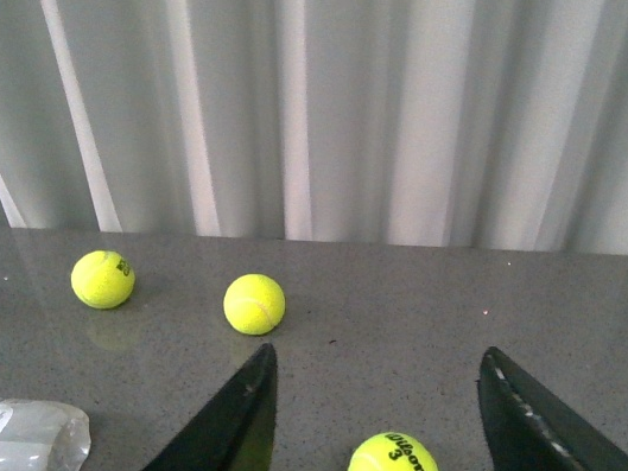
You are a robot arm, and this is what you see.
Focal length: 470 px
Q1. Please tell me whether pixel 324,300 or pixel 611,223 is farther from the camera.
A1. That would be pixel 611,223.

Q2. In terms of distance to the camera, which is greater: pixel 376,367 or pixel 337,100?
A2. That's pixel 337,100.

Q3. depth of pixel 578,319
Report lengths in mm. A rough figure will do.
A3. Depth: 557 millimeters.

